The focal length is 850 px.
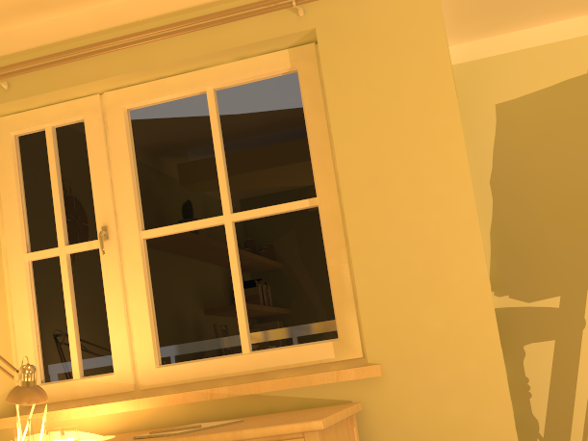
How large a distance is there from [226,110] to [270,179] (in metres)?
0.34

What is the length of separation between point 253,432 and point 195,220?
1.21 metres

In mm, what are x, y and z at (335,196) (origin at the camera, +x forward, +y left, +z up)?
(3243, -156, 88)

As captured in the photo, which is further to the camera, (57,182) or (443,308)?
(57,182)

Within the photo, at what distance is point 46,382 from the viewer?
3.45 meters

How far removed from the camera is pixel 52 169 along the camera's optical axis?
3.55m

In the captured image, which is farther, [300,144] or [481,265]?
[300,144]

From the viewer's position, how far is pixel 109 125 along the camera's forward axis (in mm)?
3505

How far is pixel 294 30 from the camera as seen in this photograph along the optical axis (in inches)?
127

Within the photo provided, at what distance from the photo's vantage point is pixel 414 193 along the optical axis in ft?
10.00

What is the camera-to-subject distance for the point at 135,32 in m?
3.39

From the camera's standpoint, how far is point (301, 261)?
3269 millimetres

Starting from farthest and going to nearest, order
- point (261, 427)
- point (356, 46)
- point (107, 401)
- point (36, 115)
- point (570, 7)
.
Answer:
point (570, 7), point (36, 115), point (107, 401), point (356, 46), point (261, 427)

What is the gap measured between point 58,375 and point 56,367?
0.03m

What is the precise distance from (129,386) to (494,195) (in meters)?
2.11

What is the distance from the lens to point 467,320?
294cm

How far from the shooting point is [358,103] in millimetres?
3139

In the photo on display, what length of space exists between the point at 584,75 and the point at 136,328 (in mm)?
2571

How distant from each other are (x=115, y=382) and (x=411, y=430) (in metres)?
1.20

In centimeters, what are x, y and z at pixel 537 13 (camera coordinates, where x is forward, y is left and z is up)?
(425, -119, 101)

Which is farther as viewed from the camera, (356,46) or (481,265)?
(356,46)

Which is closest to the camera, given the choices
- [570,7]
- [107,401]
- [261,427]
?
[261,427]

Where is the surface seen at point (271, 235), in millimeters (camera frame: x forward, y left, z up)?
(3310, 86, -58)
